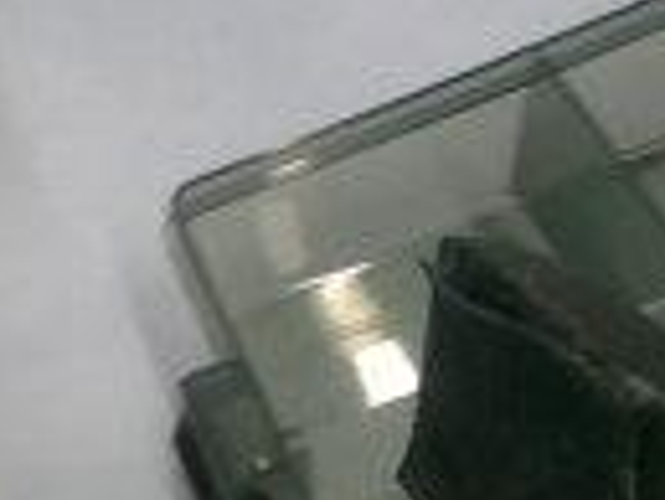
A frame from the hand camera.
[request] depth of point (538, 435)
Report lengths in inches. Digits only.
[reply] 3.6
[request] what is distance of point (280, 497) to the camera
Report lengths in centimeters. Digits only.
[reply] 16.2
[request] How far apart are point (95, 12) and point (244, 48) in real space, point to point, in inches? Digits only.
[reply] 1.5
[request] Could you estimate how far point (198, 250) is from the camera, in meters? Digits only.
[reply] 0.178
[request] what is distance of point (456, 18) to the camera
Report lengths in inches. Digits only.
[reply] 10.0
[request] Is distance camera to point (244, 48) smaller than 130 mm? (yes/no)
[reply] No.
